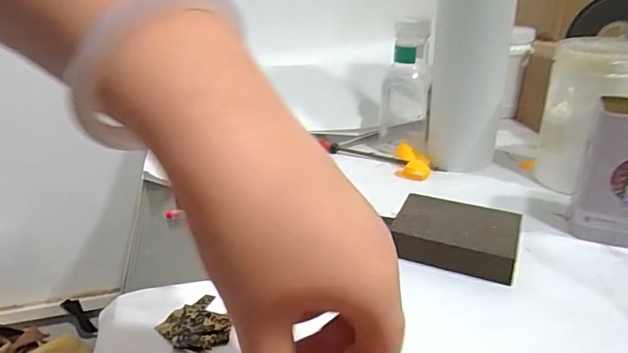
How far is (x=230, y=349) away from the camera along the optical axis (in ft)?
1.01

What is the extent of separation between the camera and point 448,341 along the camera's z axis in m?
0.31

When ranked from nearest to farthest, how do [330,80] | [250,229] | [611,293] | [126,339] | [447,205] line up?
[250,229] → [126,339] → [611,293] → [447,205] → [330,80]

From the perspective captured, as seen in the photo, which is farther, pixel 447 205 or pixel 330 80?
pixel 330 80

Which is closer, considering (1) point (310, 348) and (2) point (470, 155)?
(1) point (310, 348)

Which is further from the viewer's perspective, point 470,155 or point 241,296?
point 470,155

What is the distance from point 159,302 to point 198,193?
205 millimetres

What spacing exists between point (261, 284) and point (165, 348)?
0.542ft

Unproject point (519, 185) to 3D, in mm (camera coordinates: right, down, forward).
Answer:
(221, 10, 510)

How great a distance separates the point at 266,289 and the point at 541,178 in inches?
17.11

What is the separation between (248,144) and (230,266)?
45mm

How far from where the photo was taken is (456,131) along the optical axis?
57.0 cm

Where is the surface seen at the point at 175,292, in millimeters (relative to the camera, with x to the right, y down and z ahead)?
(-102, 85, 348)

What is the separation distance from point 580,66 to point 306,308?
1.298ft

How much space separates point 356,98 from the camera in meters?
0.68

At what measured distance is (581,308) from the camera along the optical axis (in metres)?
0.33

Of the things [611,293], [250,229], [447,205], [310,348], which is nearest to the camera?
[250,229]

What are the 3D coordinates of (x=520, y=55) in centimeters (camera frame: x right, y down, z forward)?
(29.4, -17.3, 67.4)

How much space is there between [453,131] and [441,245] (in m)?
0.24

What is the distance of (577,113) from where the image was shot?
45.4cm

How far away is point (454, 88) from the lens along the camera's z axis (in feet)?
1.78

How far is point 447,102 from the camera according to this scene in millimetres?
558

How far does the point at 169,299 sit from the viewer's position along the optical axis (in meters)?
0.34
